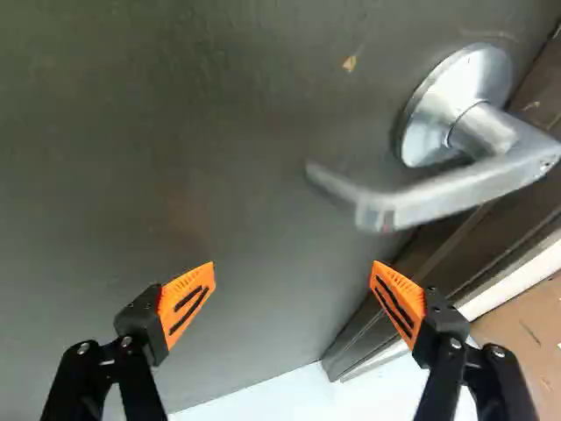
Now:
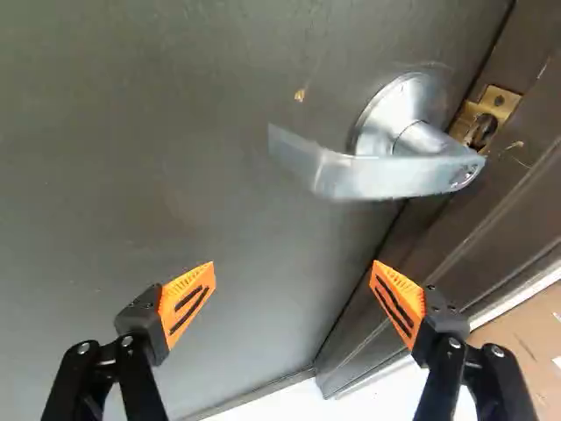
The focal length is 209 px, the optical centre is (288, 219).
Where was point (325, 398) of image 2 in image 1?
[331, 381]
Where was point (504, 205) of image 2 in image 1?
hidden
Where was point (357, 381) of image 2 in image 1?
[364, 360]
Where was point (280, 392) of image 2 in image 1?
[287, 374]
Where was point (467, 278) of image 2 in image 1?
[481, 245]
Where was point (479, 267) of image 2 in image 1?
[493, 233]
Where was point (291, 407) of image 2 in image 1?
[298, 388]
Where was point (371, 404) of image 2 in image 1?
[376, 387]
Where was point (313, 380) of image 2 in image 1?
[319, 363]
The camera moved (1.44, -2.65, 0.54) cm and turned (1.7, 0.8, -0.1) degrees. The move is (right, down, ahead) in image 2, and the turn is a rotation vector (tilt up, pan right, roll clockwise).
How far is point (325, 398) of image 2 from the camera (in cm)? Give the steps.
In image 1: (331, 381)
Lens distortion: small
Without the rotation = (331, 381) rotated by (-1.7, -0.8, 0.1) degrees = (329, 391)
Disparity in y = 391 - 398 = -7 px, too small to triangulate
Estimated depth ≈ 75.8 cm
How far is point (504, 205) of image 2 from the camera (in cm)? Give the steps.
In image 1: hidden, so can't triangulate
Estimated depth ≈ 16.7 cm
